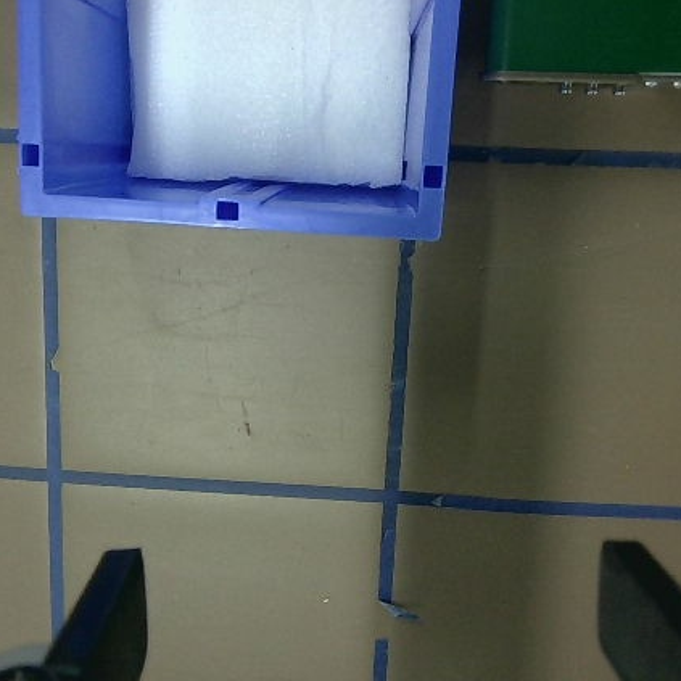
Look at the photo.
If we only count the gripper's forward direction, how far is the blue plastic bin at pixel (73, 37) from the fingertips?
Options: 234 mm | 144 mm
234 mm

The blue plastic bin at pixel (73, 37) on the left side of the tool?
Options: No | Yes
Yes

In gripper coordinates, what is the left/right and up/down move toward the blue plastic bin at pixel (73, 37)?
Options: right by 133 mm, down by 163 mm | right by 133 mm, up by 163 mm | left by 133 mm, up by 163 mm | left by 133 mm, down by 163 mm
left by 133 mm, up by 163 mm

